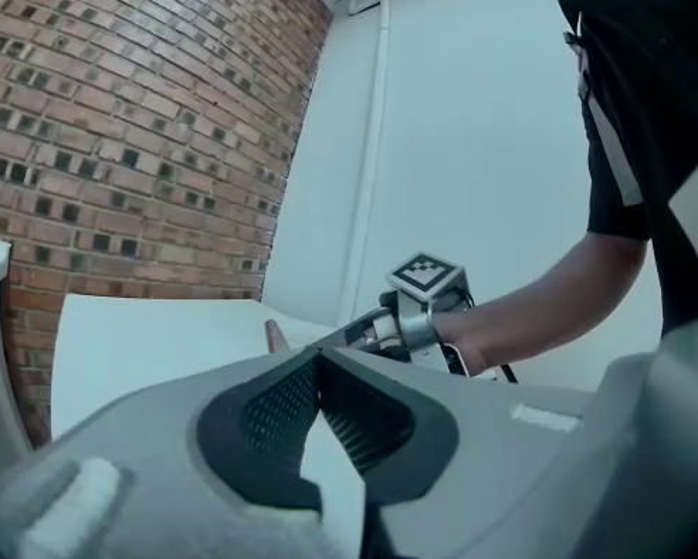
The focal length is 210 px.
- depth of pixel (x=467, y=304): 23.4 cm
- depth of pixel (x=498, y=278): 45.4 cm
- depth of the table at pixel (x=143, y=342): 27.6 cm
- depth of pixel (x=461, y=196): 49.2 cm
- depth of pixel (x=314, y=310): 69.5 cm
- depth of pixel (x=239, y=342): 41.8 cm
